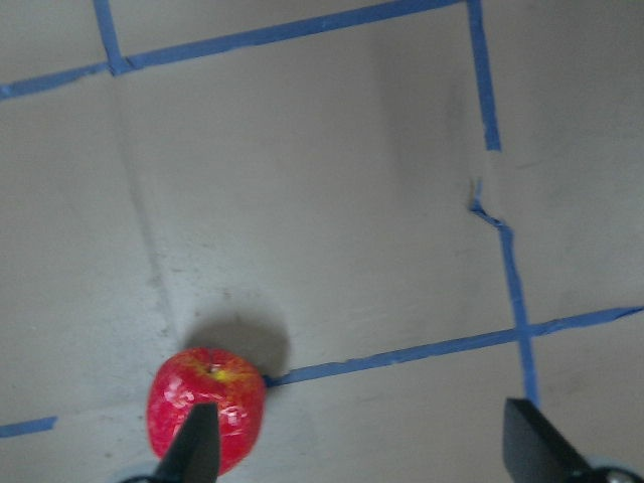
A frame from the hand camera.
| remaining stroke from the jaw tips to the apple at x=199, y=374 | 14 cm |
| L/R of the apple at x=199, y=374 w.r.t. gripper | left |
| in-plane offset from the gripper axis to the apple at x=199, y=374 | 9 cm left; 4 cm down |
